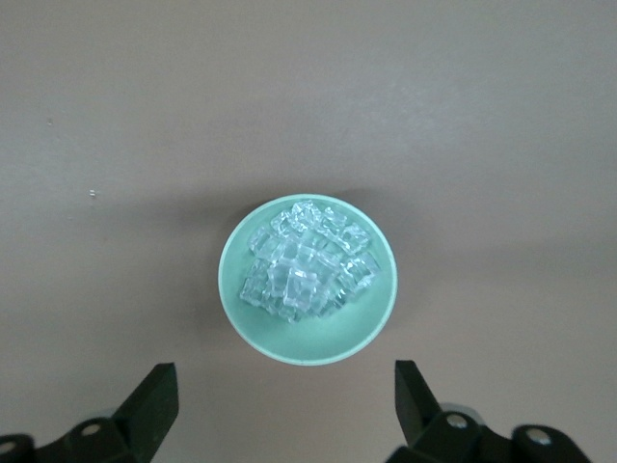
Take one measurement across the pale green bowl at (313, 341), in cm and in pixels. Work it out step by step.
True size ≈ 13.1 cm
Edge pixels: (219, 279), (396, 279)
Size in pixels = 396 - 219 = 177 px
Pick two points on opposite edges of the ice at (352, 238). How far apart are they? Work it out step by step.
True size ≈ 2.2 cm
Edge pixels: (343, 229), (363, 249)
Size in pixels = √((363 - 343)² + (249 - 229)²) = 28 px
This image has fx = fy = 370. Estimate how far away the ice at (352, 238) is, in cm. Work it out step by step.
Distance = focal length × true size / size in pixels = 370 × 2.2 / 28 = 29.1 cm
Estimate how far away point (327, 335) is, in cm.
30.6
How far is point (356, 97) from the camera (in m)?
0.302
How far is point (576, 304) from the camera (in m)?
0.328
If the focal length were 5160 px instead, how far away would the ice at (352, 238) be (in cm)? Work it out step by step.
Distance = focal length × true size / size in pixels = 5160 × 2.2 / 28 = 405.4 cm
